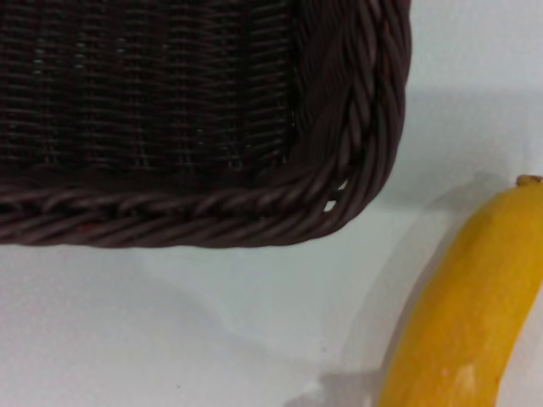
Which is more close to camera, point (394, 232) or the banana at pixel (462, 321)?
The banana at pixel (462, 321).
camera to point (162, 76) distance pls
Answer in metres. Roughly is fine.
0.22 metres.
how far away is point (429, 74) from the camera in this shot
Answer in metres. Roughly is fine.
0.22 metres.
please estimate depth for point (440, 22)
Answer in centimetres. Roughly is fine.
22 centimetres.
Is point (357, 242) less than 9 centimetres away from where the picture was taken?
No.
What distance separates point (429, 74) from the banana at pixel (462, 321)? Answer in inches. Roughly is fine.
4 inches.
